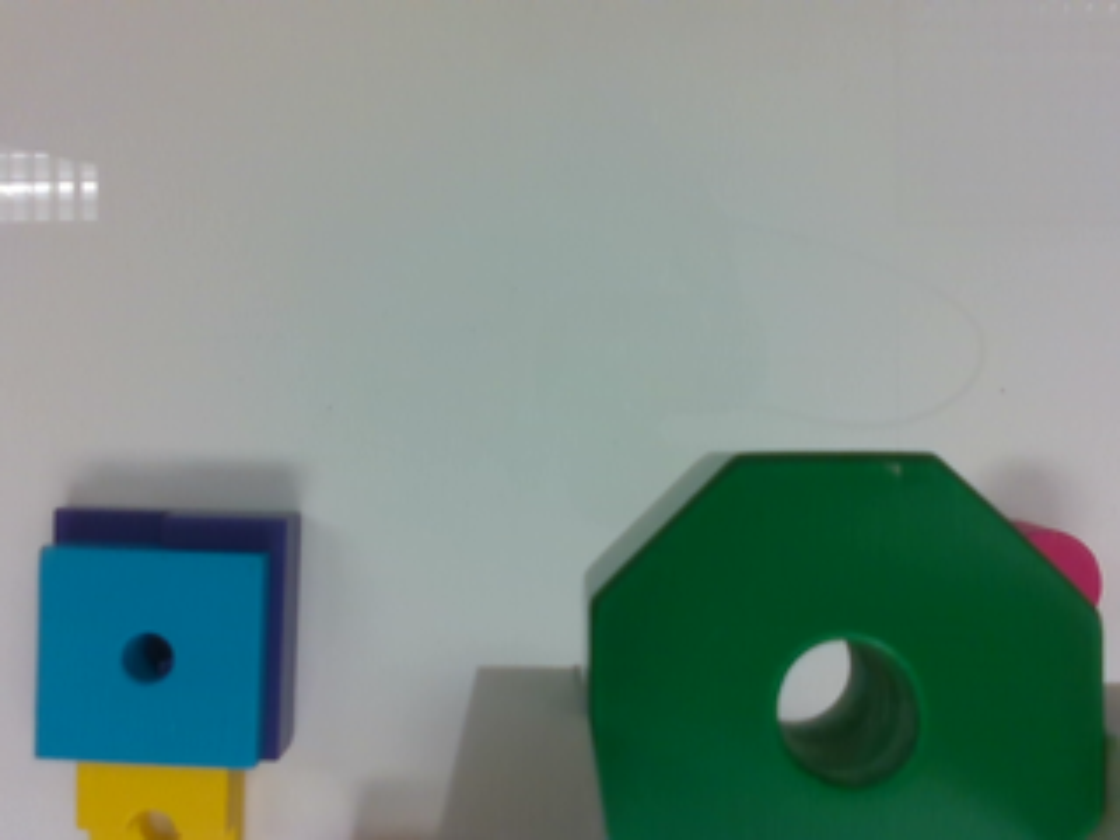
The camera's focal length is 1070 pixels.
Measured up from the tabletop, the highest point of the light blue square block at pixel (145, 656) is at 3 centimeters.
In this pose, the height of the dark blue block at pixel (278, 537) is 2 centimeters.
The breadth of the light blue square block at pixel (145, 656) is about 7 centimeters.
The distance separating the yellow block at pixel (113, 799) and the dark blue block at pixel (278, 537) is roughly 10 centimeters.
